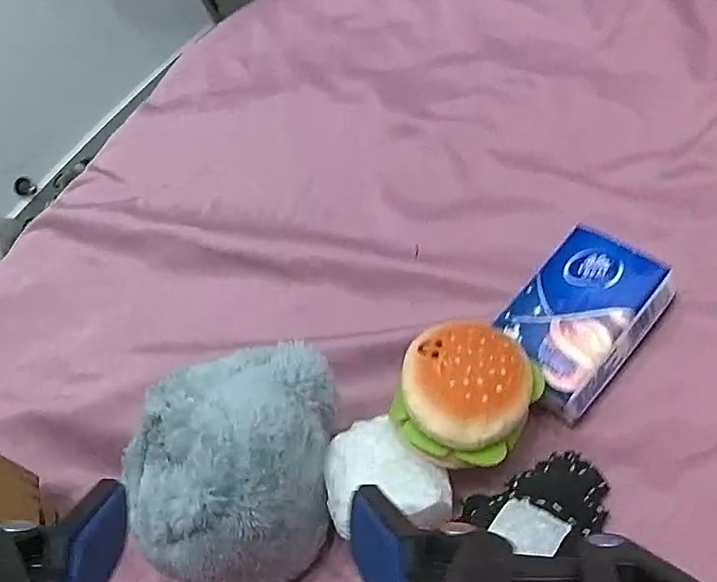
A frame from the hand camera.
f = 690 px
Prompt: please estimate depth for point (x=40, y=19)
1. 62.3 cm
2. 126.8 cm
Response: 2

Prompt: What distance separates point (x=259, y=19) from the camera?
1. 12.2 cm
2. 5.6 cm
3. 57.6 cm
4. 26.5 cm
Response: 3

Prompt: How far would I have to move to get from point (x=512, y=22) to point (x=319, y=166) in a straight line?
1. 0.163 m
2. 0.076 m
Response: 1

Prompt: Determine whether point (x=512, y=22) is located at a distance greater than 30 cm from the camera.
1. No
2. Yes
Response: 2

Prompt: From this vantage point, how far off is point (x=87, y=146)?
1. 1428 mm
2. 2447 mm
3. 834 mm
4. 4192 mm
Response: 1

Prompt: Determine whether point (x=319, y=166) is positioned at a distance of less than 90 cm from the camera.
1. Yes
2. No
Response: 1

